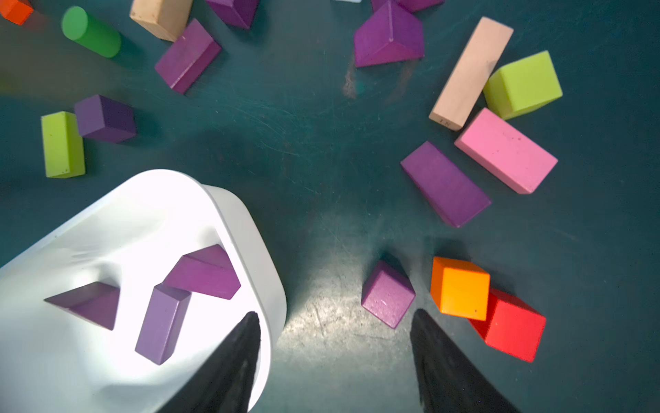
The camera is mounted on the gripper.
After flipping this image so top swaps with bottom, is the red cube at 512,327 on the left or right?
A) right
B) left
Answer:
A
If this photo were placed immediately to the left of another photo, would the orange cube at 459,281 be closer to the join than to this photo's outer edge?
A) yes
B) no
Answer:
A
